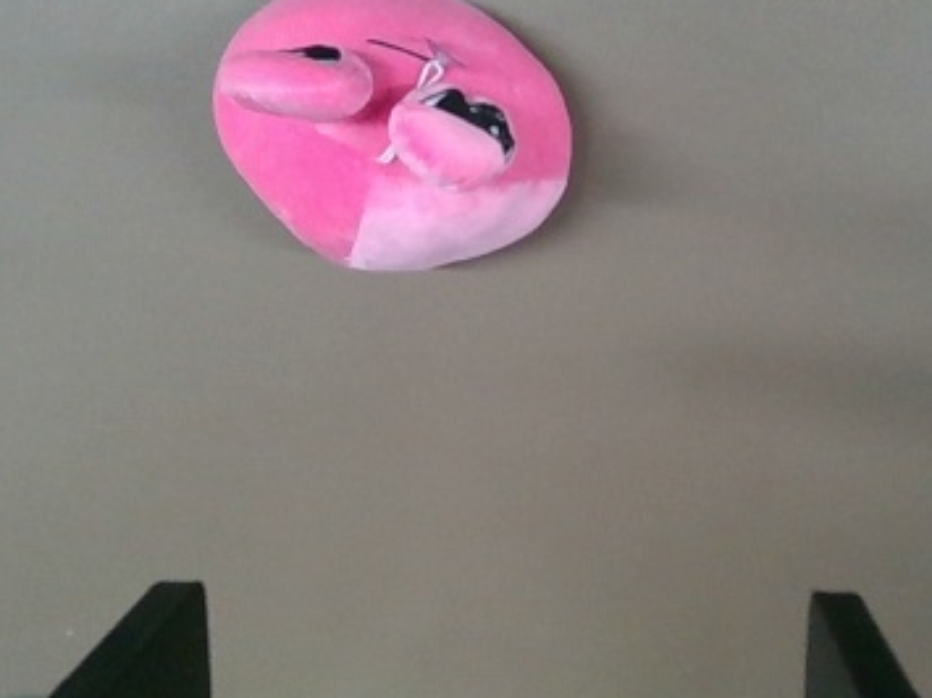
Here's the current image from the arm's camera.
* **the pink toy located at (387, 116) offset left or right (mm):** left 73
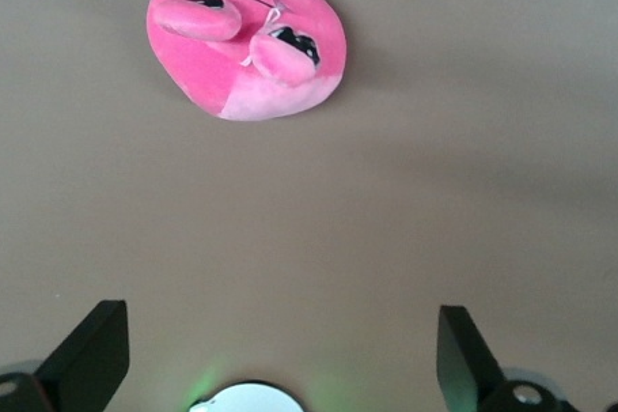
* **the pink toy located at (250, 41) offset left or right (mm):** left 40
